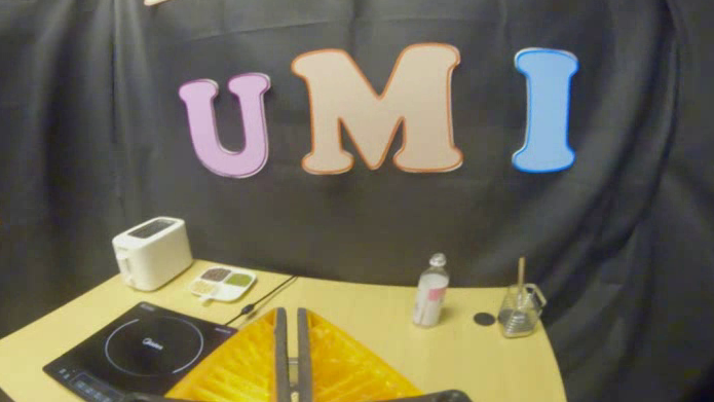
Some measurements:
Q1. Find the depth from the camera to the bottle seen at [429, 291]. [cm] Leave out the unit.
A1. 64.5

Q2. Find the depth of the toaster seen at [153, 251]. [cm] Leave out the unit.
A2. 70.0

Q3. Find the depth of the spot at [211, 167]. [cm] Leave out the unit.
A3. 79.4

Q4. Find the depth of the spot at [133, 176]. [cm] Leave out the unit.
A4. 86.7

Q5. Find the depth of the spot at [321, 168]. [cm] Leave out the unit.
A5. 77.5

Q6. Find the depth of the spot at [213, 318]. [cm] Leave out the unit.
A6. 64.2

